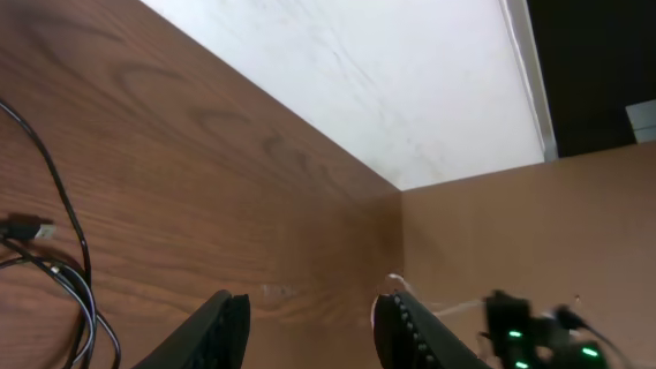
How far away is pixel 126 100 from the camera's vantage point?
1.293ft

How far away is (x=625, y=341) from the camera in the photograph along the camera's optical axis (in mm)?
702

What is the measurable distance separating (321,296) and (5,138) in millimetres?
486

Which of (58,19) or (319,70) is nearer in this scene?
(58,19)

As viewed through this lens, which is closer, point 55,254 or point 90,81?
point 55,254

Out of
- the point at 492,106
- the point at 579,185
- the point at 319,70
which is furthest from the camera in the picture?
the point at 579,185

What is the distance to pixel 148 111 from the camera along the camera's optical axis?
16.37 inches

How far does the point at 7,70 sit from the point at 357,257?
62.8 cm

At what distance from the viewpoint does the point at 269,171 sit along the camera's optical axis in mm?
581

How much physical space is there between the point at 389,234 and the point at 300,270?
0.387 metres

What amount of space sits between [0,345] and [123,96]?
0.820 ft

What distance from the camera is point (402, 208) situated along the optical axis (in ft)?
3.378

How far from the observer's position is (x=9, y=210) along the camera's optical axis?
291 mm

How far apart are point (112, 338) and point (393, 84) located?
1.624ft

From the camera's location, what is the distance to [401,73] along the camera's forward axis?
56.3cm

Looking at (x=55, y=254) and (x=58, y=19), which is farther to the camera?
(x=58, y=19)

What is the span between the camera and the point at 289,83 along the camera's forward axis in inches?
23.05

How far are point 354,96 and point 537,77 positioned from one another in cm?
31.4

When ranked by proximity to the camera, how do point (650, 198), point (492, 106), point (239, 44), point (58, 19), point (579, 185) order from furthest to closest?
point (579, 185) → point (650, 198) → point (492, 106) → point (239, 44) → point (58, 19)

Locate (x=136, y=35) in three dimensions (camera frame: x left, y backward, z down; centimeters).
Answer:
(22.1, -41.9, -17.2)

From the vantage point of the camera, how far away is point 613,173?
0.783 metres

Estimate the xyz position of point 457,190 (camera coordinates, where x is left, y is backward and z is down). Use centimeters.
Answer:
(-32.5, -95.8, 1.6)

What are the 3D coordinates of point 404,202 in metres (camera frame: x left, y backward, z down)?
(-0.206, -1.031, 0.049)
